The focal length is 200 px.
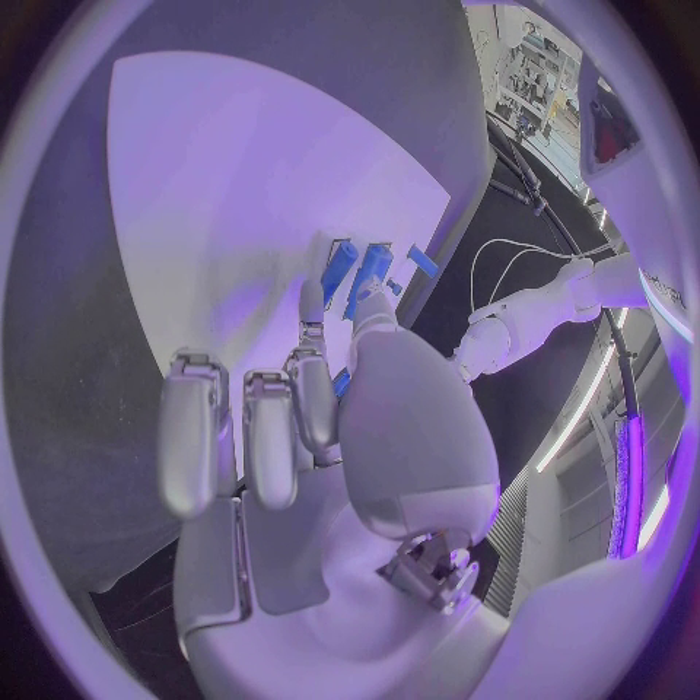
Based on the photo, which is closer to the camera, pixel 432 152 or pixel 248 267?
pixel 248 267

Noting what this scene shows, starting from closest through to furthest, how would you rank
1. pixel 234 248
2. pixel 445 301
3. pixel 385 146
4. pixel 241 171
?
1. pixel 241 171
2. pixel 234 248
3. pixel 385 146
4. pixel 445 301

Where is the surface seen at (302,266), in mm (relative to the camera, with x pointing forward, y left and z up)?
(131, 28, 46)

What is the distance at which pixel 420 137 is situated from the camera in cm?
13.2

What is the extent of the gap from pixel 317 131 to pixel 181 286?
0.300 ft

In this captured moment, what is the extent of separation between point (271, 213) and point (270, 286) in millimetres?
40

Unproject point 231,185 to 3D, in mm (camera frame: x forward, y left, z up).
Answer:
(66, 49, 57)

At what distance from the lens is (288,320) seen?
0.155 m

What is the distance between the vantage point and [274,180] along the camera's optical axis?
0.079m

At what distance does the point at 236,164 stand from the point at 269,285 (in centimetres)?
6.4

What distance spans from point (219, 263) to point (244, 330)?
4.7 centimetres

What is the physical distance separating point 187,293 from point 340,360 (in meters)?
0.251

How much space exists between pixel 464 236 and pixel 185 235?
0.781 metres

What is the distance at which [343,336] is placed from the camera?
262 millimetres

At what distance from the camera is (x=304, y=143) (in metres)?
0.077

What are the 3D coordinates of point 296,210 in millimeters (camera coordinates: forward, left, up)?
(100, 26, 63)

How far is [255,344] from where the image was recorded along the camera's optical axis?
14.2 centimetres

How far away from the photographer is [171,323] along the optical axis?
0.253 feet

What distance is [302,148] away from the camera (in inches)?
3.08

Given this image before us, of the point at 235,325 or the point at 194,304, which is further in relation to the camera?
the point at 235,325

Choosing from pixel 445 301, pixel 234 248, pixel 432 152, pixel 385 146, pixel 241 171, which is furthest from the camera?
pixel 445 301

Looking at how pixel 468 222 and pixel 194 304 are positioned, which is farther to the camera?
pixel 468 222

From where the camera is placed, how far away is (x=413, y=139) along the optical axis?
0.129 m
